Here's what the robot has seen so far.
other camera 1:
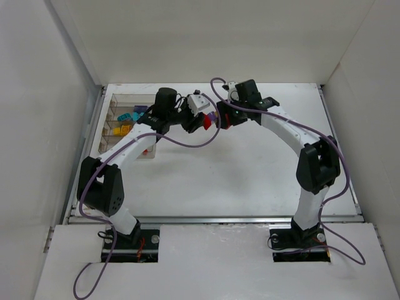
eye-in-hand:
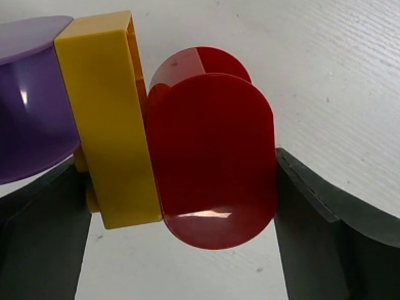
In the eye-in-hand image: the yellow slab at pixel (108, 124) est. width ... 1.8 centimetres
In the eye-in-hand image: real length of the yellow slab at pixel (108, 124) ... 6.4 centimetres
